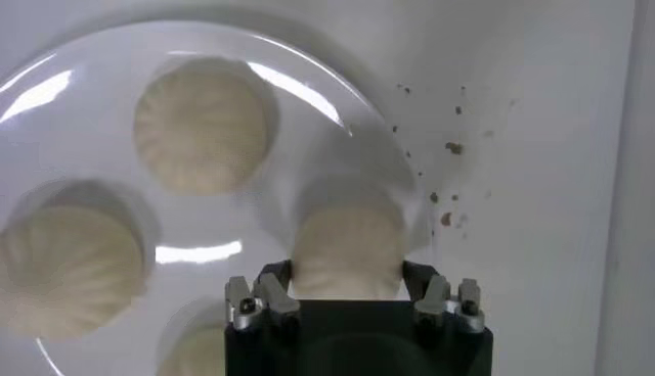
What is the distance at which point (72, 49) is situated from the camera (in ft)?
0.65

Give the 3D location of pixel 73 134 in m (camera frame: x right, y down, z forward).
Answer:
(-0.166, -0.036, 0.214)

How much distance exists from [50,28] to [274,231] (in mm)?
200

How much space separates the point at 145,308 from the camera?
0.23 metres

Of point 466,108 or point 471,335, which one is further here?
point 466,108

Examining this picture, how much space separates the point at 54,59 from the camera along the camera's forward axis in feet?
0.65

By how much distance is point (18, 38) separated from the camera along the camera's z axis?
21.7 cm

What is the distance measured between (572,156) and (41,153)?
0.39 meters

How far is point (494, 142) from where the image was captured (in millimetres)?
268

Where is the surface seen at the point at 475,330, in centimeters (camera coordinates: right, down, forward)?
(6.3, 6.2, 14.7)

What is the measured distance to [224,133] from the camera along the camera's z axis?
0.21m

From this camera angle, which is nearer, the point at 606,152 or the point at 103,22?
the point at 103,22

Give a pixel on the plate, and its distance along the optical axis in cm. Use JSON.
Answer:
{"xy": [307, 98], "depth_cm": 23.3}

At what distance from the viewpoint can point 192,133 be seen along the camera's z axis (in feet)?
0.67

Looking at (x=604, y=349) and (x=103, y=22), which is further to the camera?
(x=604, y=349)

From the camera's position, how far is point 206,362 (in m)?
0.24

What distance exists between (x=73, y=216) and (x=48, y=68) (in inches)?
3.65

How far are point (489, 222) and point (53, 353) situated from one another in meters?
0.33
